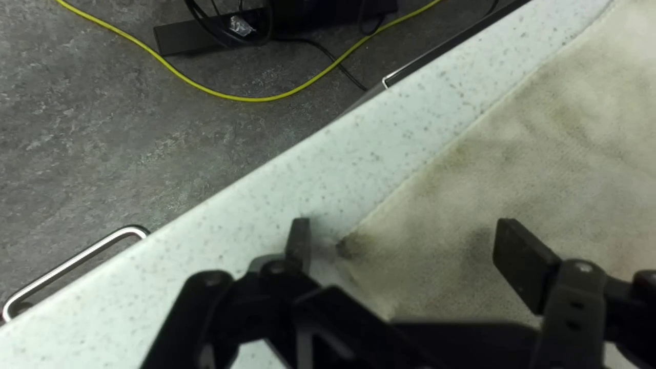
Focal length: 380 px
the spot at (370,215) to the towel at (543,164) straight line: 8.8 cm
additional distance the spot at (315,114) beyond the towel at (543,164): 89.7 cm
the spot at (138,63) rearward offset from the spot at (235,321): 90.2 cm
